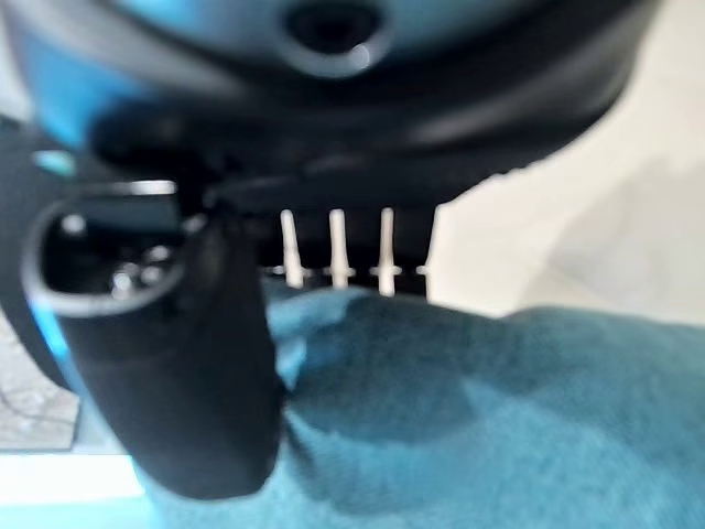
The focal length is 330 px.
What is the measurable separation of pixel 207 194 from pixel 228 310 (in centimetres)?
2.6

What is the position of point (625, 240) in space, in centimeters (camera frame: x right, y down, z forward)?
(22.6, -2.9, 27.6)

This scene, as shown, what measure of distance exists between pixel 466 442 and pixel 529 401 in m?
0.021

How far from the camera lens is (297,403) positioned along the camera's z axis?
10.5 cm

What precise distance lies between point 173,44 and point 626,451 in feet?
0.435

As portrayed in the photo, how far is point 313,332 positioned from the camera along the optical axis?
0.373 ft

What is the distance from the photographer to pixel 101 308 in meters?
0.062

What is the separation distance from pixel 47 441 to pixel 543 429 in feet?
4.122

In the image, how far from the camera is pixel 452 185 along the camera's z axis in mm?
76

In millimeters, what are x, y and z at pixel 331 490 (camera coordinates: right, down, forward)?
(-6, 62, 97)

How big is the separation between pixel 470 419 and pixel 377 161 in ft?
0.251

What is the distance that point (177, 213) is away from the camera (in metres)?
0.068

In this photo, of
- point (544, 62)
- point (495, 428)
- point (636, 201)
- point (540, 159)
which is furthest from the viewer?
point (636, 201)

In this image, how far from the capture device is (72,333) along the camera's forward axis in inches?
2.52

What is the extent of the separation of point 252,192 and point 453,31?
4.7 cm

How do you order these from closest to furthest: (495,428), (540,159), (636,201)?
(540,159)
(495,428)
(636,201)

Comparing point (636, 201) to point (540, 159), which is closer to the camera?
point (540, 159)

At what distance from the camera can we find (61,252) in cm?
6.5

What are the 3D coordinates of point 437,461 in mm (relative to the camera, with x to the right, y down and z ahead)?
(25, 53, 96)

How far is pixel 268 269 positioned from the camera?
129mm

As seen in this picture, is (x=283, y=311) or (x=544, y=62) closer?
(x=544, y=62)

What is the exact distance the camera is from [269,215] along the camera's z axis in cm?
8.8
